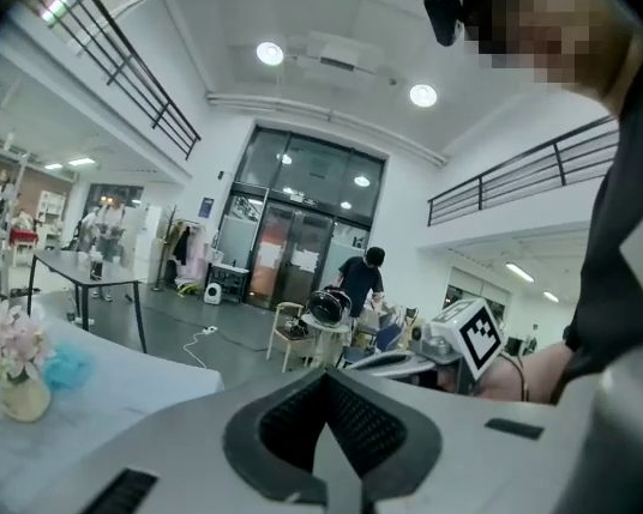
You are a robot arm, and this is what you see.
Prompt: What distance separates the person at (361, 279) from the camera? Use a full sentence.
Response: The distance from the camera to the person at (361, 279) is 81.6 inches.

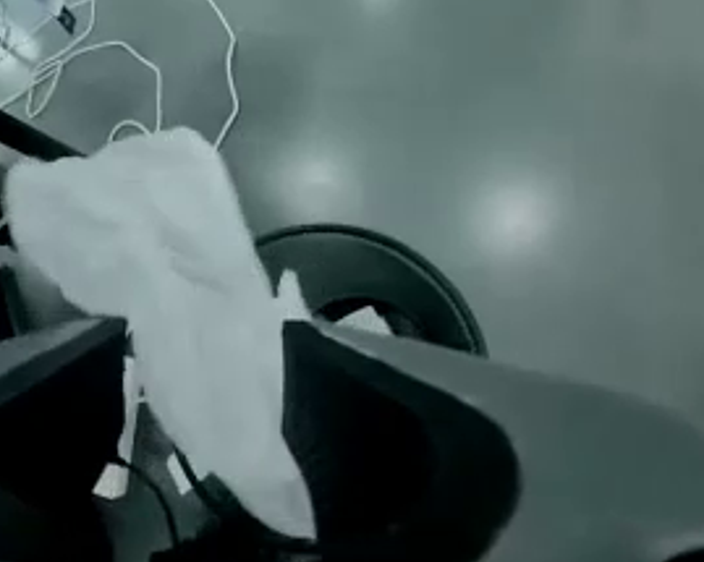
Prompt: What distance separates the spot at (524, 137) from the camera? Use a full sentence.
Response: The distance from the camera to the spot at (524, 137) is 23.2 inches.

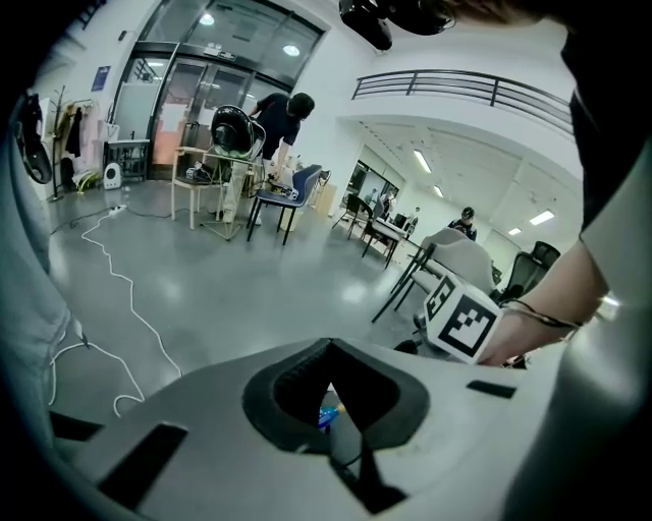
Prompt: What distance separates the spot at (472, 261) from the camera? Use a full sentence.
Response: The distance from the camera to the spot at (472, 261) is 32.7 inches.

